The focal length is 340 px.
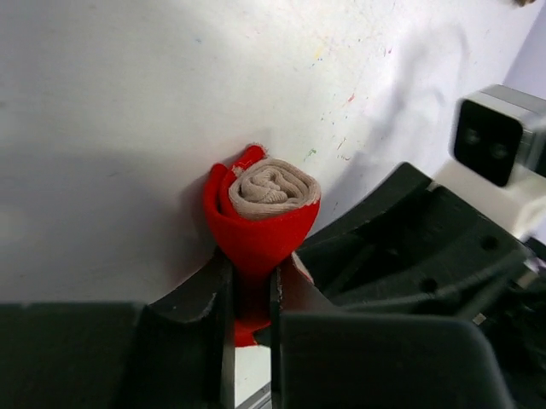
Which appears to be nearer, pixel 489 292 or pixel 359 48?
pixel 489 292

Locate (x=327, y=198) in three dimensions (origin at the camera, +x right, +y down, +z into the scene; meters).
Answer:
(0.037, -0.006, 0.223)

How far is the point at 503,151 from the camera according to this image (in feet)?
0.556

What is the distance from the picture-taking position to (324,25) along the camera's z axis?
142mm

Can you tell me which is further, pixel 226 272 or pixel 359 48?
pixel 359 48

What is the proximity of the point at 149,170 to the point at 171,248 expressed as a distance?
0.036 meters

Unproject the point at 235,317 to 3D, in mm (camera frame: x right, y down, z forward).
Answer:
(-13, 39, 117)

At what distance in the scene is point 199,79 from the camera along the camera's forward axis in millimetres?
107

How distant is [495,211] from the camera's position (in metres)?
0.176

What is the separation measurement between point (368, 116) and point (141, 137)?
0.161m

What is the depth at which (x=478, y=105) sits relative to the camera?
0.567 feet

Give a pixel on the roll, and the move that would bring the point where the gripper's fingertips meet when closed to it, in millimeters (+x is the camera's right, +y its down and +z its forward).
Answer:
[266,189], offset (4, -24, -28)

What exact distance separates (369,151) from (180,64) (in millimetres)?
176

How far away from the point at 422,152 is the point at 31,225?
363 millimetres

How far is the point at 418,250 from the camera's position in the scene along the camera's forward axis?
7.21 inches

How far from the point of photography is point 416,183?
18.6 cm

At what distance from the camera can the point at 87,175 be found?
0.304 ft

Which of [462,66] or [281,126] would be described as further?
[462,66]
